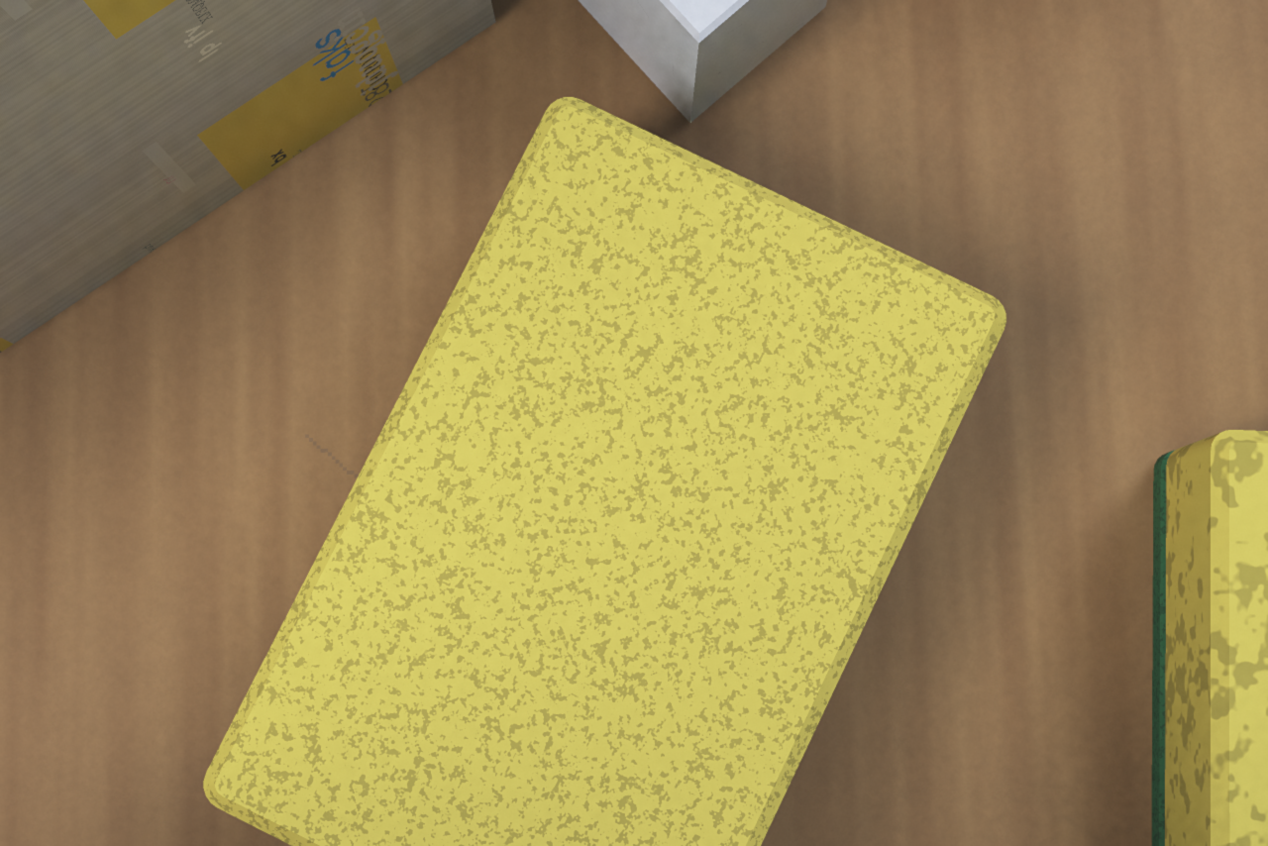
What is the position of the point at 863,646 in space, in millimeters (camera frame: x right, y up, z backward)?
(36, -35, -279)

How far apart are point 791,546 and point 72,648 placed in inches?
4.59

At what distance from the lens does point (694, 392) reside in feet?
0.800

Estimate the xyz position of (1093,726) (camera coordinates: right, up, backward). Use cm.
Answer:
(7.1, -4.7, -27.7)

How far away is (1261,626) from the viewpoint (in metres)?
0.248

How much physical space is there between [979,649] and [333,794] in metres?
0.104

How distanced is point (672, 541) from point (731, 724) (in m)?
0.026

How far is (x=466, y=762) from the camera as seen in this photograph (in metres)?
0.238

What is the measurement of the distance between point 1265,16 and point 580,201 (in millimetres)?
125

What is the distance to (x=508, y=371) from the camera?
0.801 ft

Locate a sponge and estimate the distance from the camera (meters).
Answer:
[612, 518], 0.242 meters

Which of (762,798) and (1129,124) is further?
(1129,124)

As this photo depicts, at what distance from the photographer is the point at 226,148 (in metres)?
0.268

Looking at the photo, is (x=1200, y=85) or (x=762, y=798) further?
(x=1200, y=85)

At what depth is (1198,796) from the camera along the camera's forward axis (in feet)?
0.828

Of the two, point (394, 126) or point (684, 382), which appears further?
point (394, 126)

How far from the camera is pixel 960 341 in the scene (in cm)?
24.5

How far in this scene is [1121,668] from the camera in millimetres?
278
